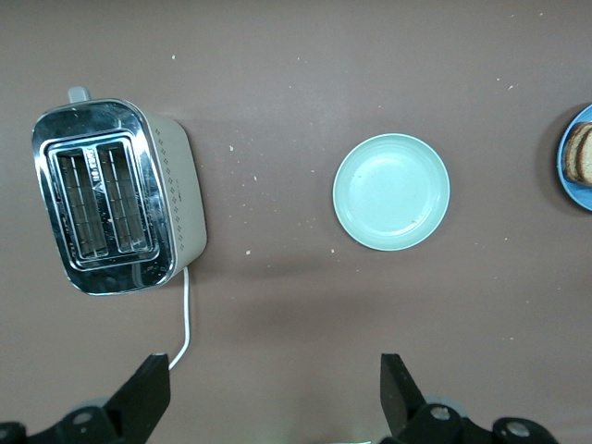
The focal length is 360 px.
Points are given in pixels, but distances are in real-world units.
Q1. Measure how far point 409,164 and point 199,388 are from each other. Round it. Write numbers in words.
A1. fifty-seven centimetres

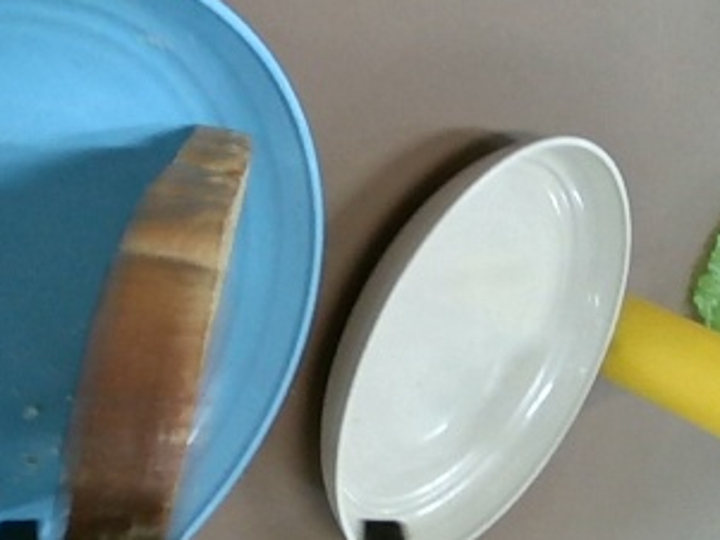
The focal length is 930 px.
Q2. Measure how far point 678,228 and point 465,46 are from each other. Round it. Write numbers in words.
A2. twenty-eight centimetres

